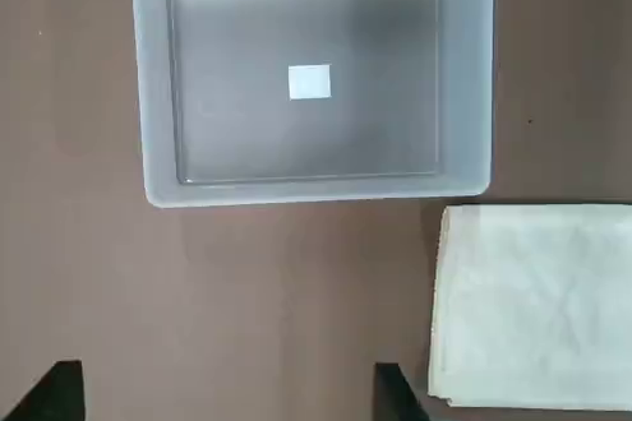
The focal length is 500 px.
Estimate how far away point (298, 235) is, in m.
0.57
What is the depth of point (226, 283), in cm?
58.2
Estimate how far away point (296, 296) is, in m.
0.58
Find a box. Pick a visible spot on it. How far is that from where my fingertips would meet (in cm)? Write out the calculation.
Where the fingertips would meet: at (231, 370), depth: about 15.6 cm
Box: at (155, 75), depth: about 49.2 cm
Forward = object depth - fingertip depth = 49.2 - 15.6 = 33.6 cm
Right of the fingertips: about -9.4 cm
Down from the fingertips: about -18.4 cm
Distance = sqrt(forward^2 + right^2 + down^2) = sqrt(33.6^2 + (-9.4)^2 + (-18.4)^2) = 39.4 cm
